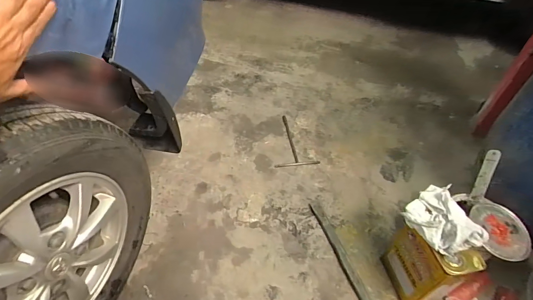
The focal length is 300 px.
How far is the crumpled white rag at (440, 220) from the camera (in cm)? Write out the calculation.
Endpoints: (431, 184), (478, 247)
Actual span: about 20.5 cm
Apparent span = sqrt((478 - 431)^2 + (247 - 184)^2) = 79 px
Depth = focal length * actual span / apparent span = 300 * 20.5 / 79 = 77.8 cm
